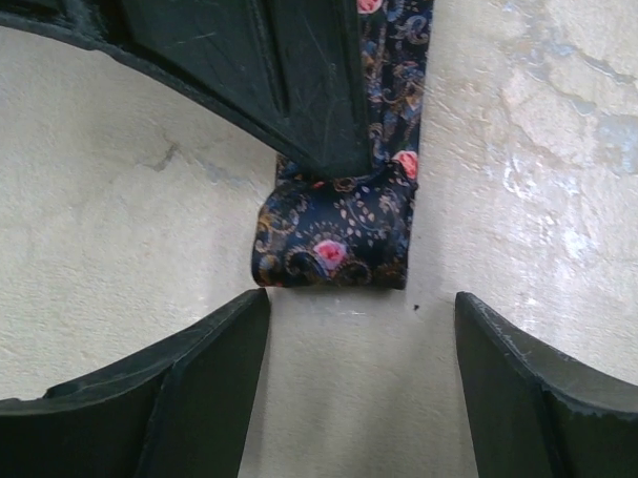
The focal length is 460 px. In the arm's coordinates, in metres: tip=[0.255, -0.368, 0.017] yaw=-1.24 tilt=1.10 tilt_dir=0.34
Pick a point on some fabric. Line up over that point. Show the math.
Fabric: pixel (332, 241)
Going straight down, the gripper lands at: (362, 305)
Offset right in the image: about -0.007 m
Offset up in the image: about 0.015 m
Image right, in the arm's axes = (cos(yaw), sin(yaw)) = (cos(-1.24), sin(-1.24)) = (0.325, -0.946)
Image up, in the arm's axes = (-sin(yaw), cos(yaw)) = (0.946, 0.325)
Move = offset right * image right + offset up * image up = -0.007 * (0.325, -0.946) + 0.015 * (0.946, 0.325) = (0.012, 0.011) m
New position = tip + move = (0.255, -0.368) + (0.012, 0.011) = (0.267, -0.357) m
Length of the move = sqrt(0.012^2 + 0.011^2) = 0.016 m
Lined up already (within 0.02 m)? 0.016 < 0.02, so yes
